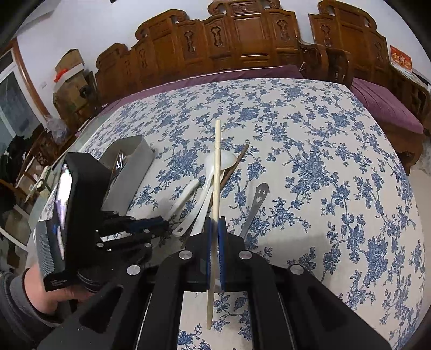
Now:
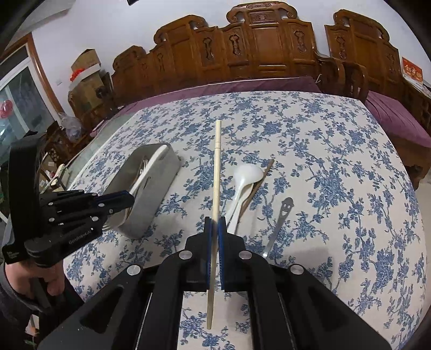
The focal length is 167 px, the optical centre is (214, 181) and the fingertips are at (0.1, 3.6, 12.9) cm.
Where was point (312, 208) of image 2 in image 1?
[290, 193]
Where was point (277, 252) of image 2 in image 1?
[251, 243]
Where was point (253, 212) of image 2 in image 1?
[224, 200]
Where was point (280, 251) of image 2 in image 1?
[254, 242]
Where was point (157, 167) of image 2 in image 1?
[128, 159]
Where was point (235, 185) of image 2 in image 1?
[206, 173]
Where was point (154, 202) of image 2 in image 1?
[128, 196]
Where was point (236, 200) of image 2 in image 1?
[207, 188]
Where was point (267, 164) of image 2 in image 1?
[241, 150]
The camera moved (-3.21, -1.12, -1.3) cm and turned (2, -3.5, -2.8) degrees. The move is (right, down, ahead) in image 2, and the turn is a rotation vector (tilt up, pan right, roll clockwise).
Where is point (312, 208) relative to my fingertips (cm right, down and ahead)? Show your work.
Same point in image 1: (290, 193)
Lens distortion: too large to triangulate
Estimated depth ≈ 22.5 cm
Right of the camera ≈ 15.2 cm
Down from the camera ≈ 4.1 cm
From the fingertips = (right, down, depth) − fingertips = (15.2, 4.1, 22.5) − (0.1, 3.6, 12.9) = (15.1, 0.5, 9.6) cm
Between the fingers? no
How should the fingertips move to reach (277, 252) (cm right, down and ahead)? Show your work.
Same point in image 1: (251, 243)
Lens distortion: too large to triangulate
Estimated depth ≈ 20.0 cm
Right of the camera ≈ 8.5 cm
Down from the camera ≈ 9.7 cm
From the fingertips = (right, down, depth) − fingertips = (8.5, 9.7, 20.0) − (0.1, 3.6, 12.9) = (8.4, 6.1, 7.1) cm
Between the fingers? no
